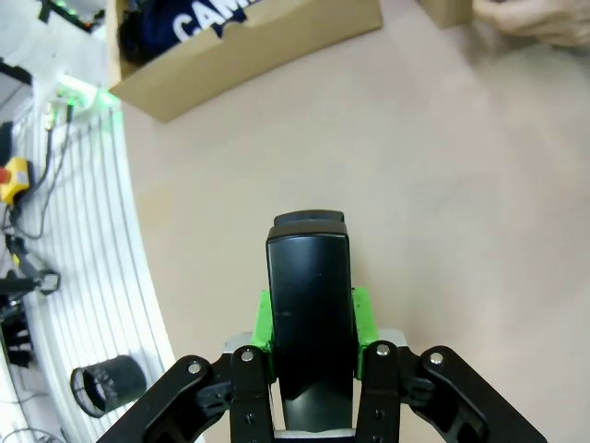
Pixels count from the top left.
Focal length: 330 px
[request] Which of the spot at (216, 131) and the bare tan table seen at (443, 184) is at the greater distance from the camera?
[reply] The spot at (216, 131).
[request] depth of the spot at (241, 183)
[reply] ~29.1 cm.
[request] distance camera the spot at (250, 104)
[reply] ~29.5 cm.
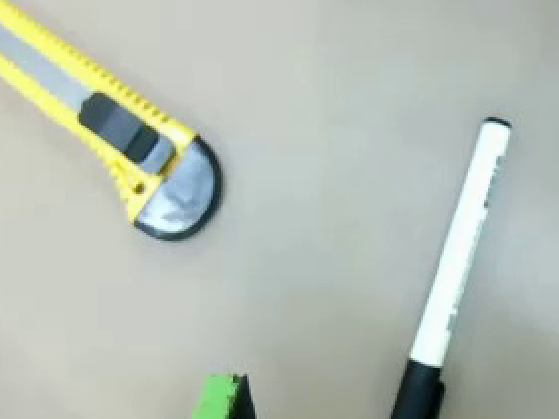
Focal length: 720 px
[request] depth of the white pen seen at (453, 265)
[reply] ~23.5 cm.
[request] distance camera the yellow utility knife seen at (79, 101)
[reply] ~24.9 cm.
